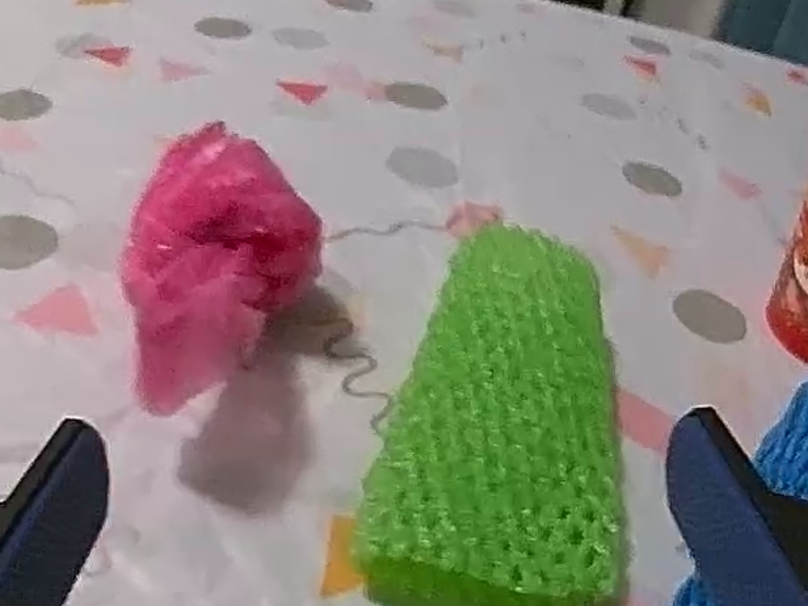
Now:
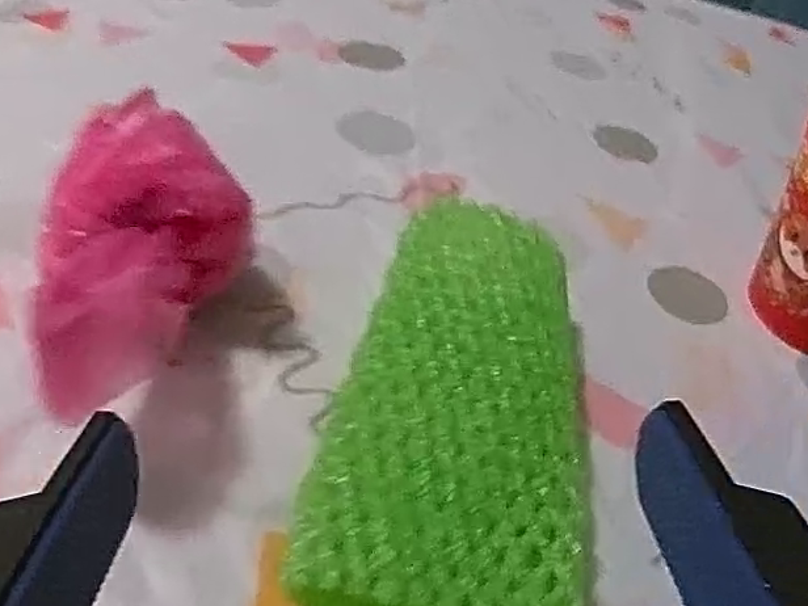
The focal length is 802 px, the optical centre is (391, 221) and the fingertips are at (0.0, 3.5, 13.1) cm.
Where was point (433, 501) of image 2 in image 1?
[488, 483]
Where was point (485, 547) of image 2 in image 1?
[533, 525]
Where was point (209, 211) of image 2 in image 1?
[283, 231]
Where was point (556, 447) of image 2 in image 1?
[594, 442]
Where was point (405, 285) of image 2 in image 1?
[459, 299]
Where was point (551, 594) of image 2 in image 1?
[590, 567]
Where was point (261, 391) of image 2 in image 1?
[325, 395]
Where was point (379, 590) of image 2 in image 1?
[443, 558]
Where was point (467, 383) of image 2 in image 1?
[515, 383]
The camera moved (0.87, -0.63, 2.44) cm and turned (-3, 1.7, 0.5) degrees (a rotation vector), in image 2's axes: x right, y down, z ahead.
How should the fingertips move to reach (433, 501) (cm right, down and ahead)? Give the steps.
In image 1: (488, 483)
Lens distortion: small
With the camera's turn undone = (488, 483) rotated by (3, -1.7, -0.5) degrees = (465, 436)
Disparity in y = 436 - 501 = -65 px
Pixels from centre = 436 - 221 = 215 px
Depth = (focal length · move down - pixels from centre · move ahead) / disparity = (802 · (-0.63) - 215 · 2.44) / (-65) = (-505.26 - 524.6) / (-65) = -1029.86 / (-65) = 15.8 cm
Right of the camera ≈ 0.9 cm
Down from the camera ≈ 5.8 cm
From the fingertips = (right, down, depth) - fingertips = (0.9, 5.8, 15.8) - (0.0, 3.5, 13.1) = (0.9, 2.3, 2.7) cm
Between the fingers? no
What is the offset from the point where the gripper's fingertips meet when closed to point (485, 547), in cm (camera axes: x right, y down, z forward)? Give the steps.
In image 1: (533, 525)
Lens distortion: noticeable, but triangulation still works here
With the camera's turn undone = (533, 525) rotated by (3, -1.7, -0.5) degrees = (509, 475)
Disparity in y = 475 - 547 = -72 px
Pixels from centre = 475 - 221 = 254 px
Depth = (focal length · move down - pixels from centre · move ahead) / disparity = (802 · (-0.63) - 254 · 2.44) / (-72) = (-505.26 - 619.76) / (-72) = -1125.02 / (-72) = 15.6 cm
Right of the camera ≈ 2.0 cm
Down from the camera ≈ 6.8 cm
From the fingertips = (right, down, depth) - fingertips = (2.0, 6.8, 15.6) - (0.0, 3.5, 13.1) = (2.0, 3.3, 2.5) cm
Between the fingers? no
